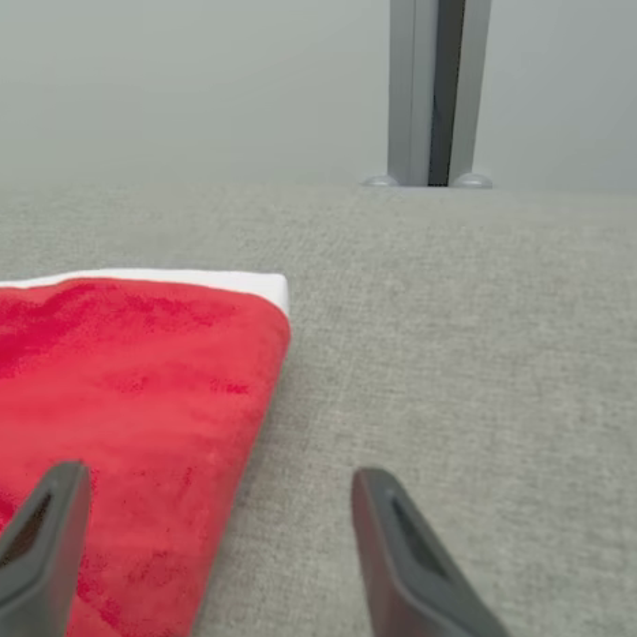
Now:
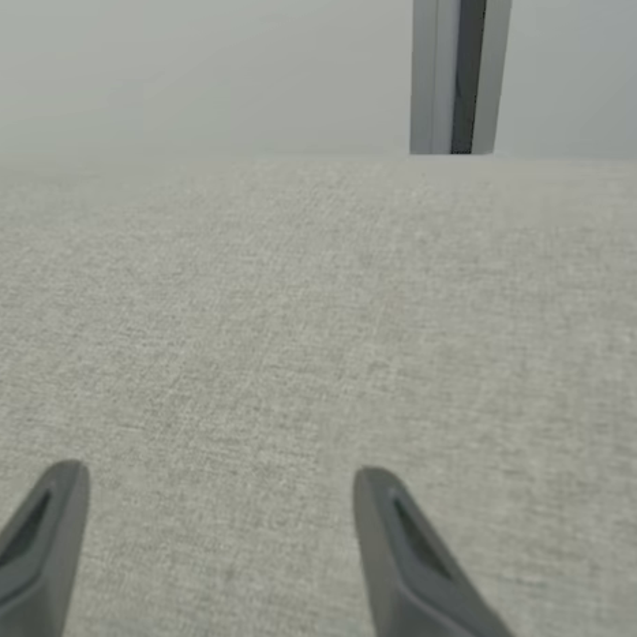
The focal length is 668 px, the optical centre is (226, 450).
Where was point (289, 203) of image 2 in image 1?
[259, 245]
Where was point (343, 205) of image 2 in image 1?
[313, 248]
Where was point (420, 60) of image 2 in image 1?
[397, 83]
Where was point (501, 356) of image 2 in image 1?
[472, 425]
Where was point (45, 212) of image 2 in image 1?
[9, 249]
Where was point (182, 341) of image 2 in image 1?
hidden
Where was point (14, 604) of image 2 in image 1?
on the gripper
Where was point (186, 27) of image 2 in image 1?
[160, 46]
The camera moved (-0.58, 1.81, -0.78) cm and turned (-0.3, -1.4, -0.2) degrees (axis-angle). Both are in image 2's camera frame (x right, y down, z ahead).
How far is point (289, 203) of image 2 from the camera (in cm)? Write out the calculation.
In image 1: (259, 245)
Lens distortion: small
Without the rotation = (259, 245) rotated by (0.3, 1.4, 0.2) degrees = (276, 241)
Shift in y = 241 - 203 = 38 px
Pixels from centre = 241 - 450 = -209 px
Depth = (focal length * move down - pixels from centre * move ahead) / shift = (668 * 1.81 - (-209) * (-0.78)) / 38 = (1209.08 - 163.02) / 38 = 1046.06 / 38 = 27.5 cm
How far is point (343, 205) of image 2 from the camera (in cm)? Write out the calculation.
In image 1: (313, 248)
Lens distortion: small
Without the rotation = (313, 248) rotated by (0.3, 1.4, 0.2) degrees = (331, 244)
Shift in y = 244 - 205 = 39 px
Pixels from centre = 244 - 450 = -206 px
Depth = (focal length * move down - pixels from centre * move ahead) / shift = (668 * 1.81 - (-206) * (-0.78)) / 39 = (1209.08 - 160.68) / 39 = 1048.4 / 39 = 26.9 cm
